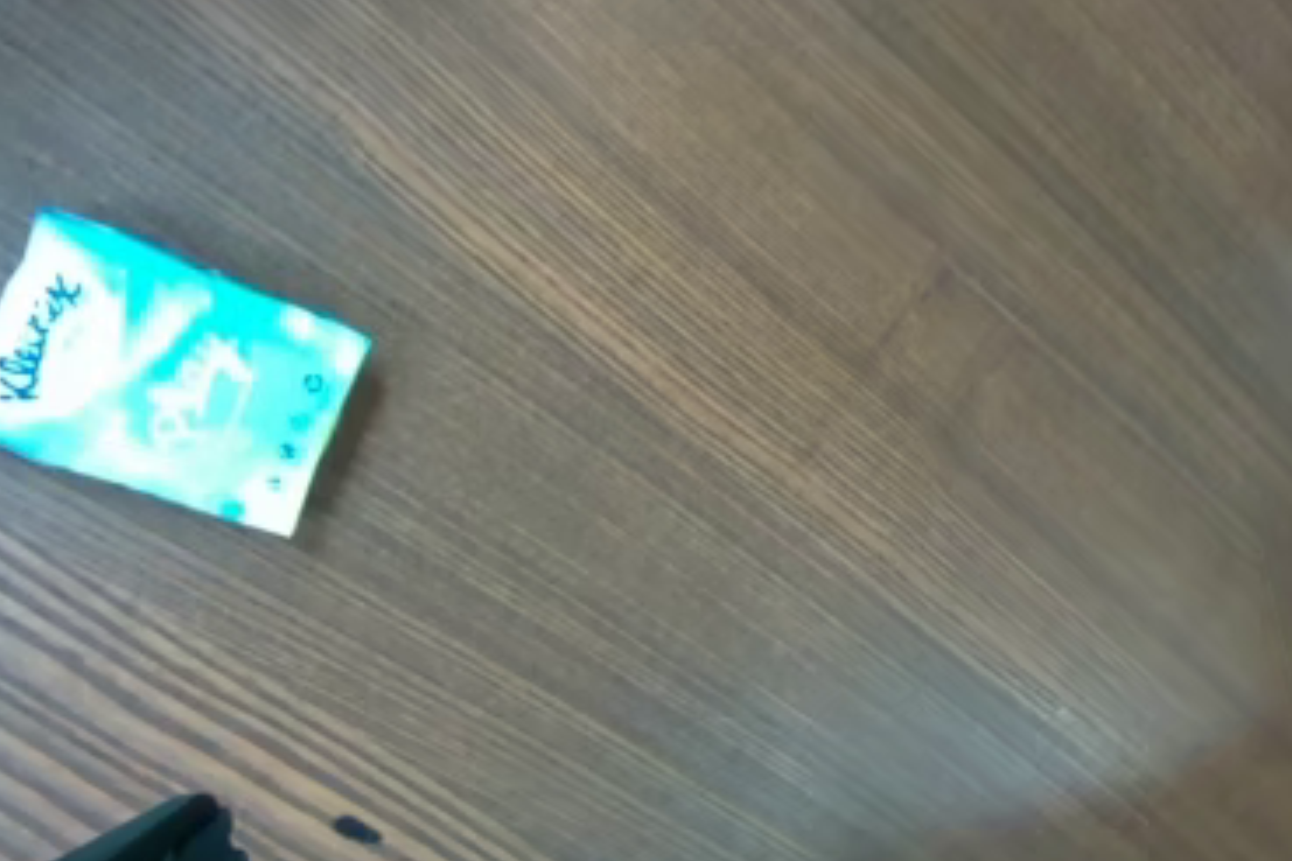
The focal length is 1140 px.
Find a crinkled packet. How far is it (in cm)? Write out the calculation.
Location: (155, 379)
Edge pixels: (116, 480), (204, 270)
Apparent span = √((204 − 116)² + (480 − 270)²) = 228 px
Real span ≈ 5.1 cm
Depth = focal length × real span / apparent span = 1140 × 5.1 / 228 = 25.5 cm
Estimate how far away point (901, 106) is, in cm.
37.3
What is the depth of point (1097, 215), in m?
0.408
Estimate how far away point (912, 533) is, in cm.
37.4
